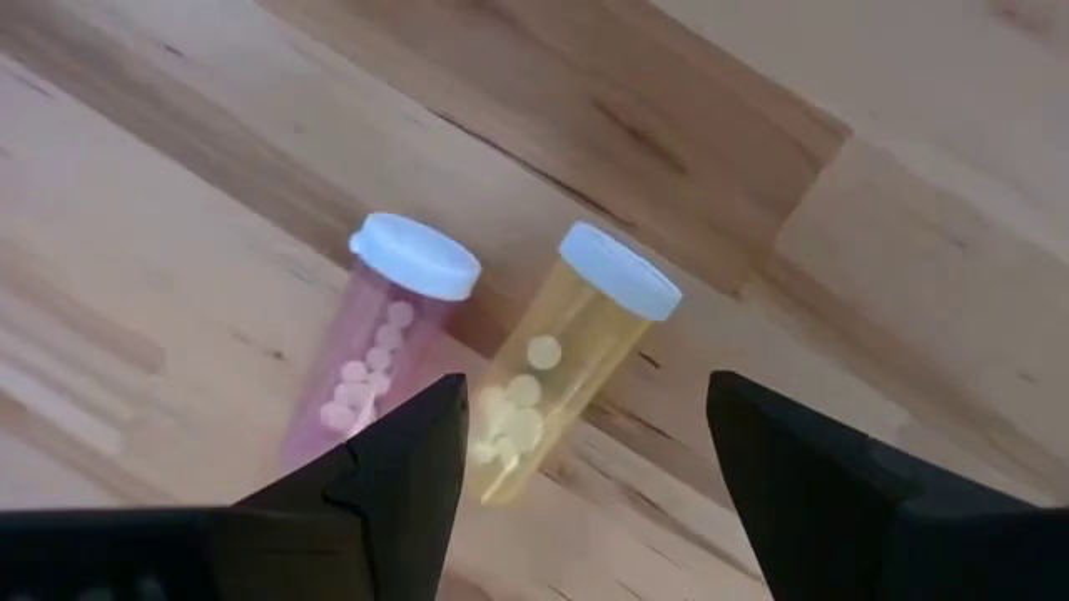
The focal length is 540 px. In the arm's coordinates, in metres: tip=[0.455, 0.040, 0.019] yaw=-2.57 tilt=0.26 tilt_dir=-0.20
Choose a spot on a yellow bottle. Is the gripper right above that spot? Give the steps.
Yellow bottle: at (603, 303)
Going straight down, the gripper lands at: (603, 370)
Gap right in the picture ~ -0.001 m
Gap up in the picture ~ 0.016 m
Picture right, in the arm's axes = (cos(yaw), sin(yaw)) = (cos(-2.57), sin(-2.57)) = (-0.841, -0.541)
Picture up, in the arm's axes = (-sin(yaw), cos(yaw)) = (0.541, -0.841)
Move = gap right * picture right + gap up * picture up = -0.001 * (-0.841, -0.541) + 0.016 * (0.541, -0.841) = (0.009, -0.013) m
New position = tip + move = (0.455, 0.040) + (0.009, -0.013) = (0.464, 0.027) m
Distance to move = sqrt(0.009**2 + (-0.013)**2) = 0.016 m
Lined up (within 0.02 m)? 0.016 < 0.02, so yes
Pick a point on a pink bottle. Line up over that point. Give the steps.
Pink bottle: at (413, 277)
Going straight down, the gripper lands at: (603, 370)
Gap right in the picture ~ -0.037 m
Gap up in the picture ~ 0.022 m
Picture right, in the arm's axes = (cos(yaw), sin(yaw)) = (cos(-2.57), sin(-2.57)) = (-0.841, -0.541)
Picture up, in the arm's axes = (-sin(yaw), cos(yaw)) = (0.541, -0.841)
Move = gap right * picture right + gap up * picture up = -0.037 * (-0.841, -0.541) + 0.022 * (0.541, -0.841) = (0.043, 0.002) m
New position = tip + move = (0.455, 0.040) + (0.043, 0.002) = (0.498, 0.042) m
Distance to move = sqrt(0.043**2 + 0.002**2) = 0.043 m
Lined up already (within 0.02 m)? 0.043 >= 0.02, so no
